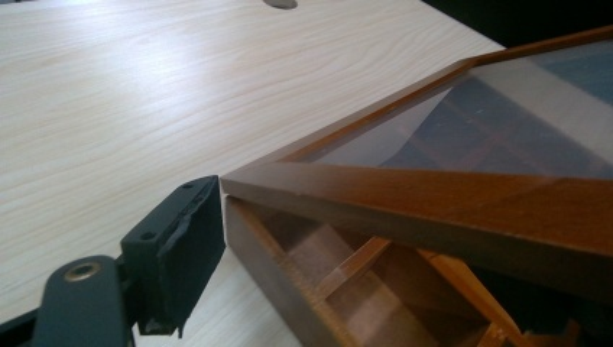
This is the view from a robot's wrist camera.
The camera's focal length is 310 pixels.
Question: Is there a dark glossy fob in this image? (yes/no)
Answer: no

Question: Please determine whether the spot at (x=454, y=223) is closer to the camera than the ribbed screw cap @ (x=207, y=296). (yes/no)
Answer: not in frame

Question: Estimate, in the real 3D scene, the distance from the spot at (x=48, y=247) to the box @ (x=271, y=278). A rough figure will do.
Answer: approximately 0.13m

